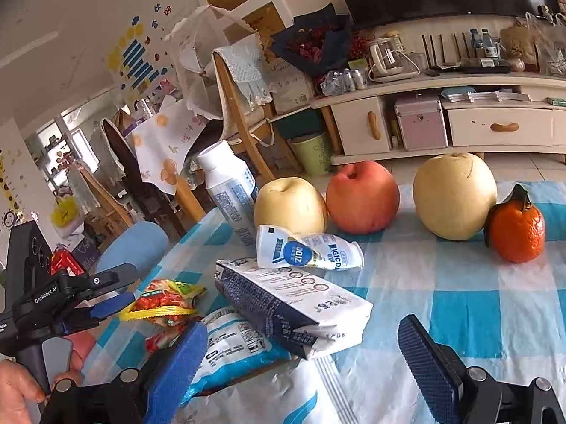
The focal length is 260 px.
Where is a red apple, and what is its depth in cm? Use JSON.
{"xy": [362, 197], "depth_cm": 23.2}
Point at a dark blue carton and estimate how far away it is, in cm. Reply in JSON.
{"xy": [293, 308], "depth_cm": 15.2}
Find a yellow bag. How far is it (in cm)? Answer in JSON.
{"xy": [163, 302], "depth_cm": 22.6}
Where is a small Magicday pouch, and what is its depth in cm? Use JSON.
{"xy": [306, 250], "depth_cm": 20.4}
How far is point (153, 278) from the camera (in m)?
0.37
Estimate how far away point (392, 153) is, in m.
1.16
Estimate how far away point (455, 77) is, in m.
0.80
